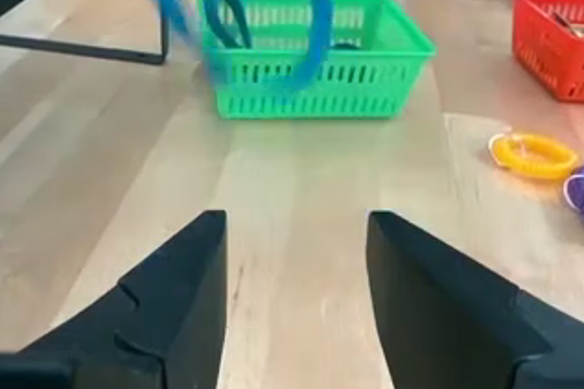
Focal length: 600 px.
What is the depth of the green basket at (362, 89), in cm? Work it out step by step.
Physical span ≈ 16.0 cm
Opposite edges: (223, 54), (433, 54)
Apparent span = 433 - 223 = 210 px
Depth = focal length × physical span / apparent span = 600 × 16.0 / 210 = 45.7 cm
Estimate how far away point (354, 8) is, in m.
0.58
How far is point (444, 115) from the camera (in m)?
0.52
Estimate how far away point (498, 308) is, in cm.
6.9
